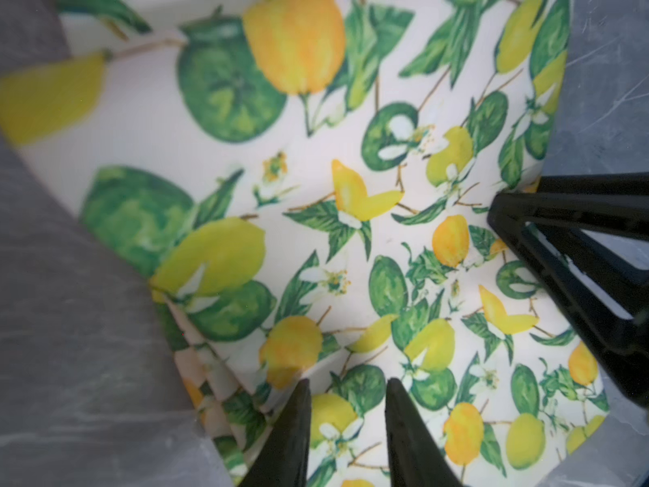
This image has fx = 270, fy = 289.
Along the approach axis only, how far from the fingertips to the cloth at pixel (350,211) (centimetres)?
2 cm
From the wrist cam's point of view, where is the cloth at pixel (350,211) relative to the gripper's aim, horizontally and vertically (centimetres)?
0 cm to the right; 6 cm up
